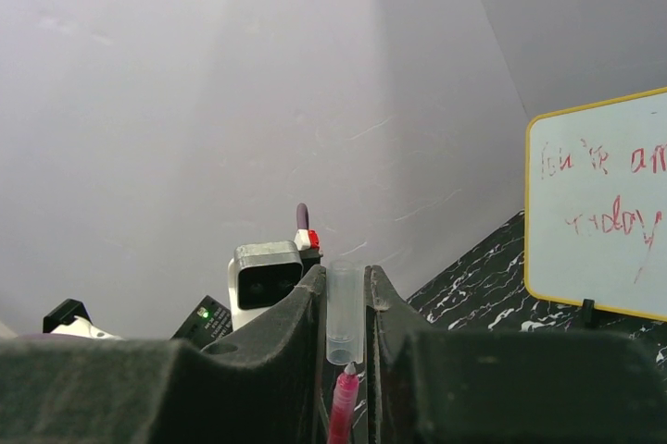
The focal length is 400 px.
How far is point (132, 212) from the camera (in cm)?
65.7
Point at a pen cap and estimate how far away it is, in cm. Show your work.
Pixel: (345, 324)
Endpoints: (345, 260), (345, 363)
Size in pixels = 363 - 260 = 103 px
Actual size ≈ 3.4 cm
Distance from the camera = focal length × actual size / size in pixels = 400 × 3.4 / 103 = 13.2 cm
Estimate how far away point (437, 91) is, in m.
0.784
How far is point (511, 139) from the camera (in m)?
0.865
